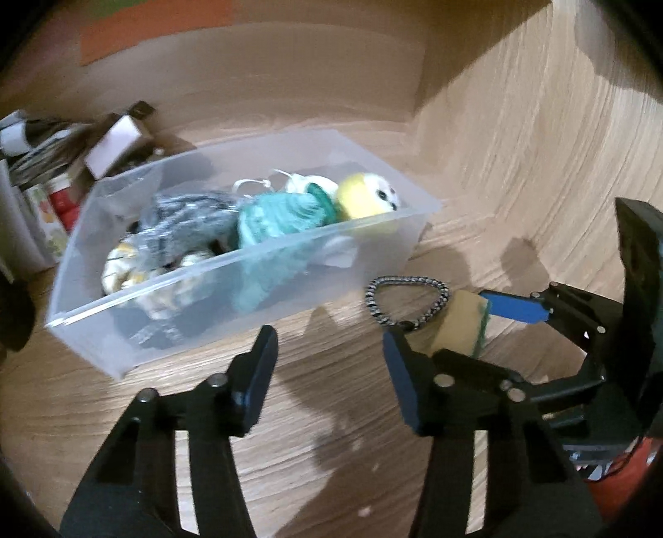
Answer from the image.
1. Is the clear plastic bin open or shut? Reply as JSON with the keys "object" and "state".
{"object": "clear plastic bin", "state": "open"}
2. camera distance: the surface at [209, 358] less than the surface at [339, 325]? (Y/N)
Y
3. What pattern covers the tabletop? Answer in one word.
Woodgrain
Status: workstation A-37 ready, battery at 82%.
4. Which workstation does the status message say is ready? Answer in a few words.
Workstation A-37
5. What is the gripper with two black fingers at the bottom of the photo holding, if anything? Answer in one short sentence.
It is not holding anything.
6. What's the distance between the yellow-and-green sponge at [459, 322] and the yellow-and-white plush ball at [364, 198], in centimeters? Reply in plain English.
In the real scene, the yellow-and-green sponge at [459, 322] and the yellow-and-white plush ball at [364, 198] are separated by 10.0 cm, point to point.
